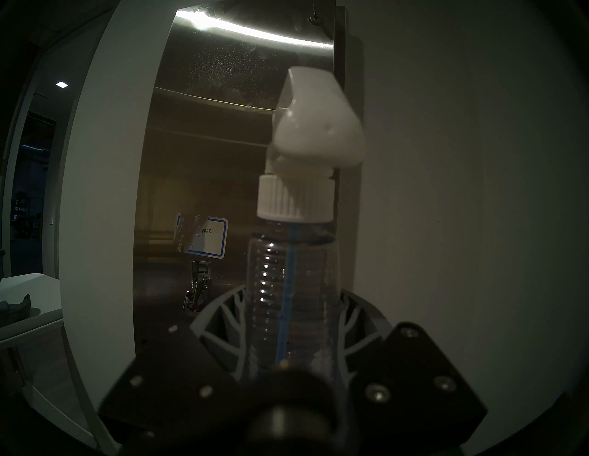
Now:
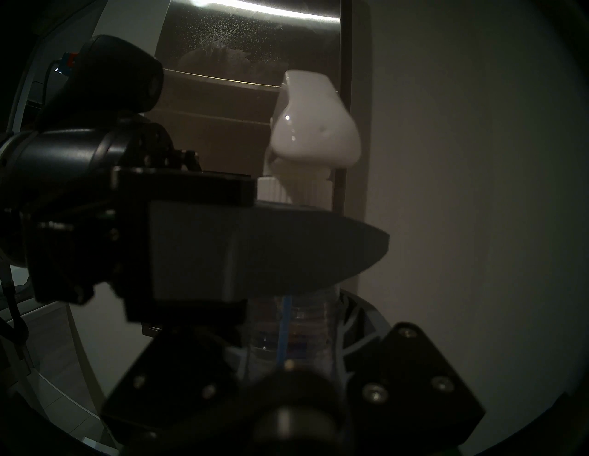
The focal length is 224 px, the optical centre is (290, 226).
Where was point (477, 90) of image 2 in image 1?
[467, 112]
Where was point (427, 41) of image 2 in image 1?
[419, 65]
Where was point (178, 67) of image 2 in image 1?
[179, 89]
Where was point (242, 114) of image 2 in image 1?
[239, 137]
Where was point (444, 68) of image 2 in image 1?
[435, 91]
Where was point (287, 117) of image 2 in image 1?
moved
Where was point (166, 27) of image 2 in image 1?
[167, 48]
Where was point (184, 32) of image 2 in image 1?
[185, 55]
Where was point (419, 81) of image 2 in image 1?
[409, 104]
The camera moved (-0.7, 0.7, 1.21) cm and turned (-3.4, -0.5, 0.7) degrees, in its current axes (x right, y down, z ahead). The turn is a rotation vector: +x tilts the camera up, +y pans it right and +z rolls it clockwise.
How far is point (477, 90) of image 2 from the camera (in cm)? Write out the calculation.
Match in image 1: (467, 112)
Lens distortion: too large to triangulate
Depth ≈ 31.1 cm
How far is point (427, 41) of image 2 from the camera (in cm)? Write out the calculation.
Match in image 1: (419, 65)
Lens distortion: too large to triangulate
Depth ≈ 31.5 cm
